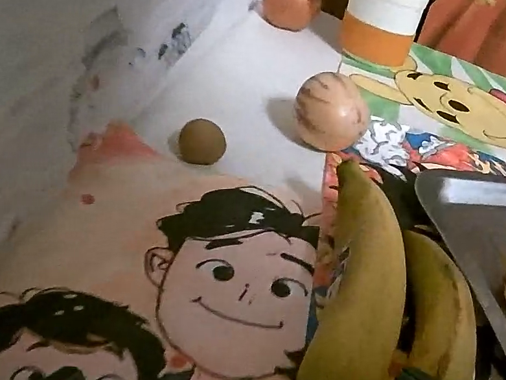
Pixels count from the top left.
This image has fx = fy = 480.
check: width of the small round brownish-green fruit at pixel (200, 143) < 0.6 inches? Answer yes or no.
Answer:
no
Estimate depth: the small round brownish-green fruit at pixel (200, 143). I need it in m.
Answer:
Its depth is about 0.274 meters.
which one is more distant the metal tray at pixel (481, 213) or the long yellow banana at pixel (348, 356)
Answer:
I think the metal tray.
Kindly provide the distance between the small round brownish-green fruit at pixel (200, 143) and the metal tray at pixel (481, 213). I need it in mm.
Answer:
197 millimeters or so.
